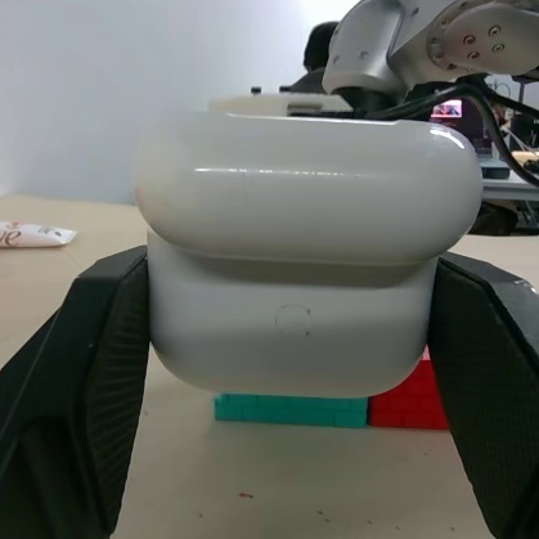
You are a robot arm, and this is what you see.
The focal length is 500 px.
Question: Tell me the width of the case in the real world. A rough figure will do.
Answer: A gripper closing on the case needs an opening of about 5cm.

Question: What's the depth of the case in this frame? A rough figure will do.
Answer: Measured from the camera, the case is 8cm away.

